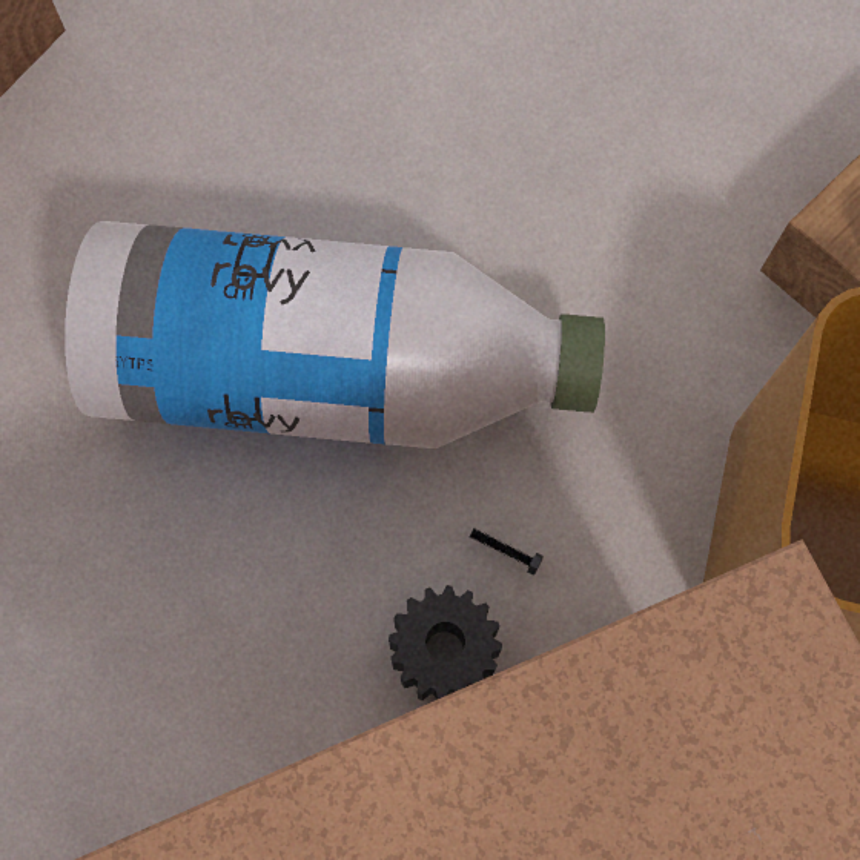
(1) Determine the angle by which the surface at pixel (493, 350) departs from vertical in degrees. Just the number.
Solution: 55
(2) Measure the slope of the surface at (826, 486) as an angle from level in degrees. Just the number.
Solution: 0
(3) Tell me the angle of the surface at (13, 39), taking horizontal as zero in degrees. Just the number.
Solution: 90
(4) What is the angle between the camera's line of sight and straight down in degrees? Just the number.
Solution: 19
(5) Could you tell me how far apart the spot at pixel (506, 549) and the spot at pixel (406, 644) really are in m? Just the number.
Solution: 0.05
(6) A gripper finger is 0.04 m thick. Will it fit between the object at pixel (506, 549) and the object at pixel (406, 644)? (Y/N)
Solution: N
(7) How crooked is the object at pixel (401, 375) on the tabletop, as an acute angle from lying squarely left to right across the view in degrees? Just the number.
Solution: 6
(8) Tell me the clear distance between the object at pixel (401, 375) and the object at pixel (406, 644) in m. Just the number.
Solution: 0.04
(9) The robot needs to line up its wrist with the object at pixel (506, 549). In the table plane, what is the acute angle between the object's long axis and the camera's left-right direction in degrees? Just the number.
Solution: 27
